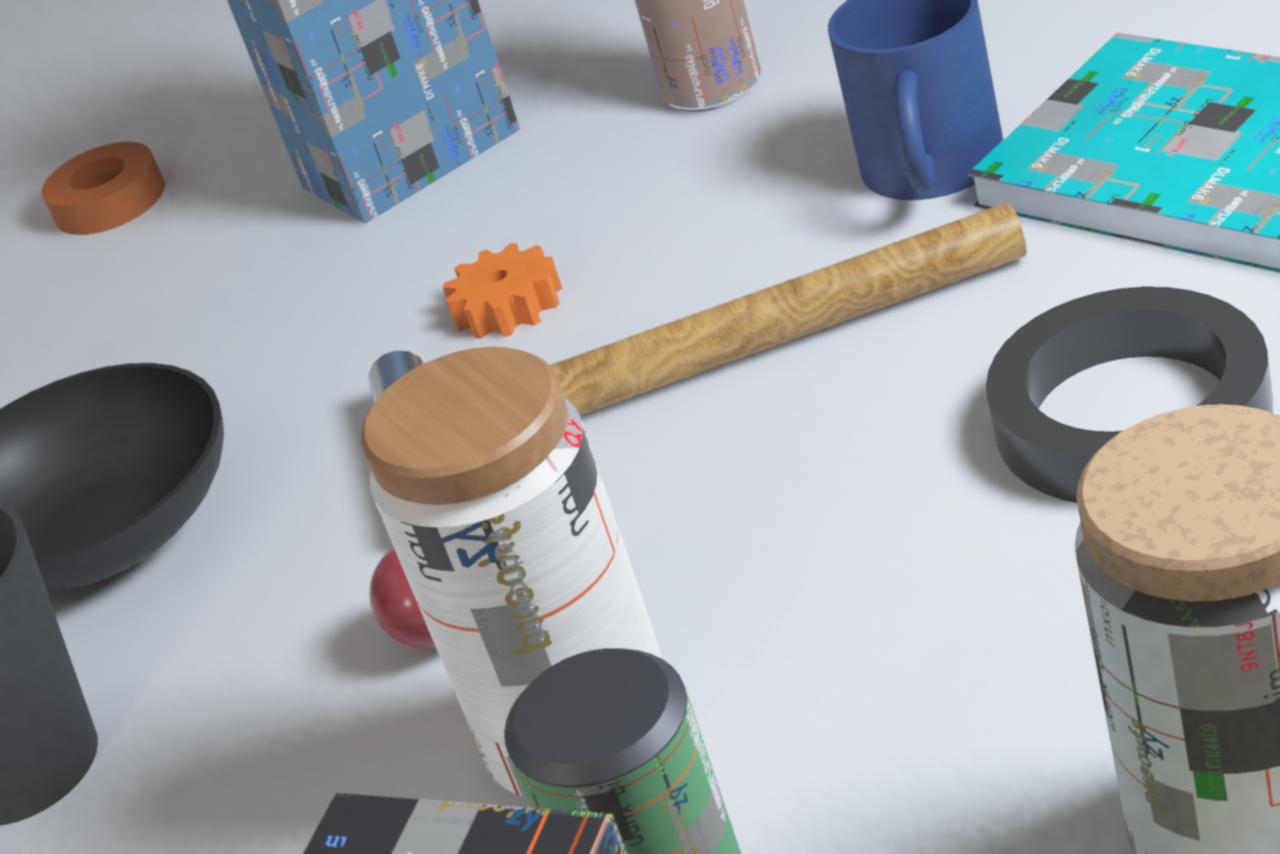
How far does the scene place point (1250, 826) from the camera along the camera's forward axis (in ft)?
2.15

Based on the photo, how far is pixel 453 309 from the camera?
41.37 inches

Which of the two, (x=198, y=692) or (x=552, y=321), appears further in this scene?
(x=552, y=321)

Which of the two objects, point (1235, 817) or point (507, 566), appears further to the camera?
point (507, 566)

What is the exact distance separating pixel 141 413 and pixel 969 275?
0.38 metres

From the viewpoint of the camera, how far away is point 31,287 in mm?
1198

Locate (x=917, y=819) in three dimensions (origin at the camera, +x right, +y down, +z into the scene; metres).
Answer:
(0.092, 0.129, 0.752)

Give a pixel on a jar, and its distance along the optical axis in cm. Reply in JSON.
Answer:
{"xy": [500, 529], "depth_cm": 71.9}

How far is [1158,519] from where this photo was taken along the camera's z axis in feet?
2.04

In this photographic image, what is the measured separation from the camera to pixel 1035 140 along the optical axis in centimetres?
102.8

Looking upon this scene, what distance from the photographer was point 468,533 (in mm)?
719

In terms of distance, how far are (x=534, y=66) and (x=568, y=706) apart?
674 millimetres

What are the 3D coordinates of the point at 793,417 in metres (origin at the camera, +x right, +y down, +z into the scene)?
(0.063, -0.004, 0.941)

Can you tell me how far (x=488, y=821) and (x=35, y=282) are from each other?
746 millimetres

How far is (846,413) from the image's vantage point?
934mm

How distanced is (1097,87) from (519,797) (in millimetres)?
454

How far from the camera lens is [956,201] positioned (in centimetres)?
103.8

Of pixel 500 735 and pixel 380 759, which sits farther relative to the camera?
pixel 380 759
